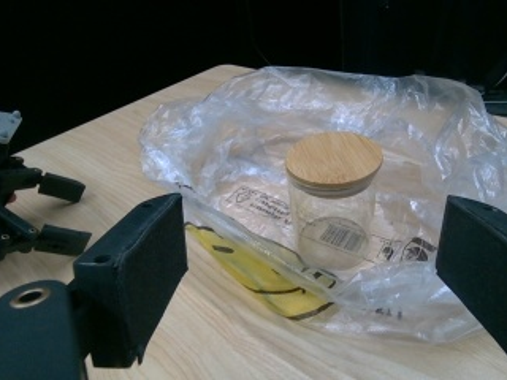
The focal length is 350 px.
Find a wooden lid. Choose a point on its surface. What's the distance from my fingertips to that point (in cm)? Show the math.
Where the fingertips would meet: pixel (308, 209), depth ~ 11.2 cm
Wooden lid: pixel (333, 162), depth ~ 23.4 cm
Ahead = object depth - fingertip depth = 23.4 - 11.2 = 12.2 cm
Right of the fingertips ~ 2.6 cm
Down from the fingertips ~ -2.5 cm
Straight-line distance = sqrt(ahead**2 + right**2 + down**2) = sqrt(12.2**2 + 2.6**2 + (-2.5)**2) = 12.7 cm
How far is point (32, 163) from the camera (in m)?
0.469
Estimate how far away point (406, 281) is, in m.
0.193
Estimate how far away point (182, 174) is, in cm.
30.7
